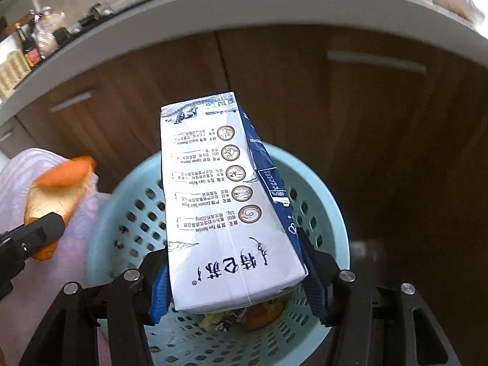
The breadth of the white-and-blue milk carton is about 58 millimetres.
The 3D distance between the pale blue perforated waste basket at column 327, row 205 and the white-and-blue milk carton at column 220, row 198 comes to 124 millimetres.
Of the white-and-blue milk carton and the pale blue perforated waste basket, the lower depth value goes to the white-and-blue milk carton.
